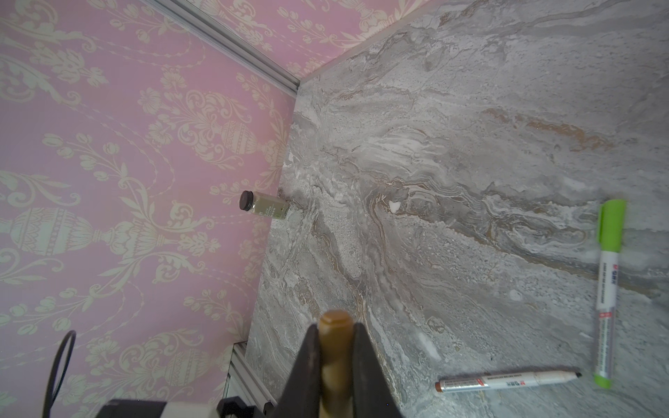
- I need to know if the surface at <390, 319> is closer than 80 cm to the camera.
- yep
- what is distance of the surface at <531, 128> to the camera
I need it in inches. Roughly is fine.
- 10 in
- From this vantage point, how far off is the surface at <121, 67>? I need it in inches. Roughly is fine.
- 19 in
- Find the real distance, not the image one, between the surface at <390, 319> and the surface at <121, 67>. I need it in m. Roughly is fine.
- 0.67 m
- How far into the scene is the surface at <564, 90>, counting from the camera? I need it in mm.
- 244 mm
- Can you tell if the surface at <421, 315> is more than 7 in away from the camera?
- yep
